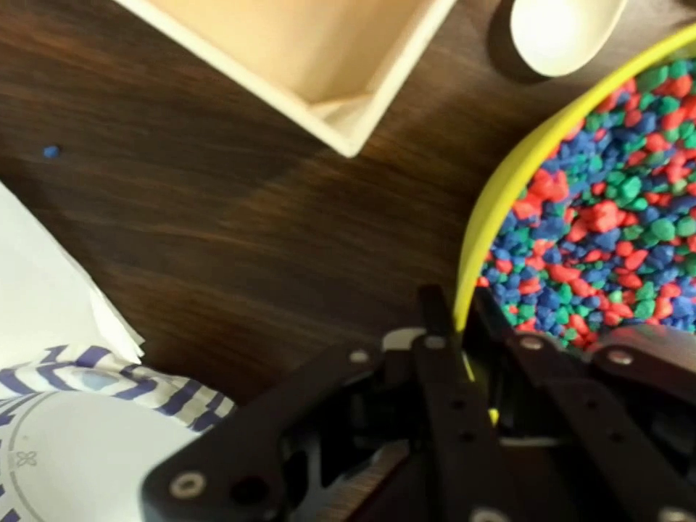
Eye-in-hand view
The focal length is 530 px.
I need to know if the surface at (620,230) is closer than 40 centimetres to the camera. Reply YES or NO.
YES
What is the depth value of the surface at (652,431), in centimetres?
~11.1 centimetres
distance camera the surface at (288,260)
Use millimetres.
~230 millimetres
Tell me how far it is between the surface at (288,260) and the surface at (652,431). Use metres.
~0.153 metres
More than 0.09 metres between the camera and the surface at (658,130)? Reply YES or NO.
YES
